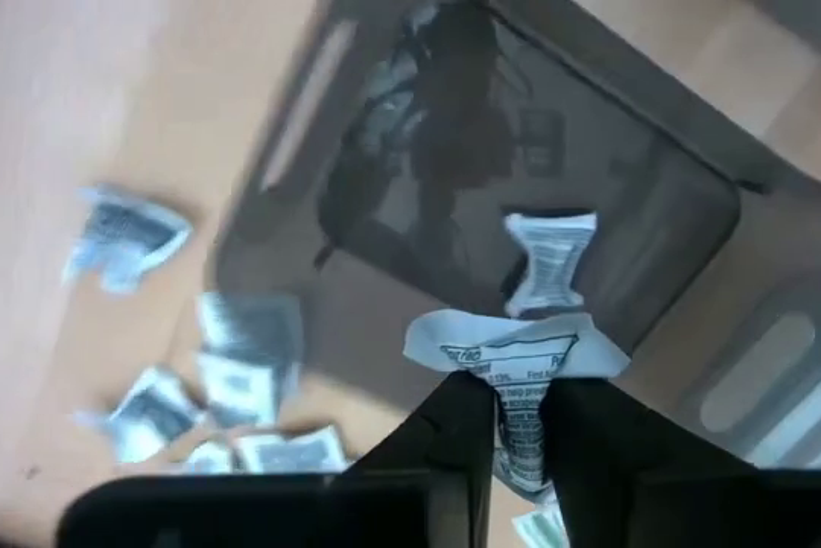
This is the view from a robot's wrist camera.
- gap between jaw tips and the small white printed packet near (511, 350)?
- The fingertips are 0.8 inches from the small white printed packet near (511, 350).
